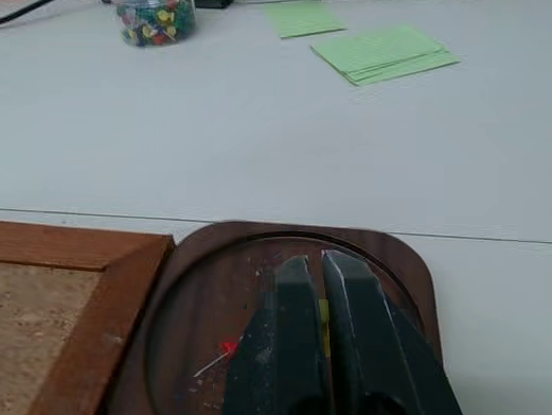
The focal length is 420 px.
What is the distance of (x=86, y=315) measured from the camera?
0.437 ft

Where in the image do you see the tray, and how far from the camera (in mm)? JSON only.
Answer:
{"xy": [197, 289], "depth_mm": 144}

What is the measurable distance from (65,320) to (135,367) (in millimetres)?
31

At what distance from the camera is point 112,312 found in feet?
0.435

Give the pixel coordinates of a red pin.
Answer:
[228,347]

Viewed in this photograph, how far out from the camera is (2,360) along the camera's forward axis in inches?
4.85

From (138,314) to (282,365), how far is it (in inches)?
3.39

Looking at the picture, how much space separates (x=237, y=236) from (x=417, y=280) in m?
0.067

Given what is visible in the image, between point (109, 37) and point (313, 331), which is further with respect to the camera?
point (109, 37)

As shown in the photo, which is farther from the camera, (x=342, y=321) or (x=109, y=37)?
(x=109, y=37)

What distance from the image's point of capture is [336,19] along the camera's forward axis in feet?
1.195

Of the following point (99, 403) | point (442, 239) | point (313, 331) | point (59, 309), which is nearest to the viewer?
point (313, 331)

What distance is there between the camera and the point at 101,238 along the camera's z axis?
6.17 inches

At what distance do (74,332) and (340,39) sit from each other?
11.22 inches

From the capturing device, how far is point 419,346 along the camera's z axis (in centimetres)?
6.4

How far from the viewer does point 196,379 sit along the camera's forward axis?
0.121 m

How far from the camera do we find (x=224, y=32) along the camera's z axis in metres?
0.348

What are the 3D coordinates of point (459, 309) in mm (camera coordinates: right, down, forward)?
(64, 35, 144)

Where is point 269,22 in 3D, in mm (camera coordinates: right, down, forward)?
(-6, -158, 363)
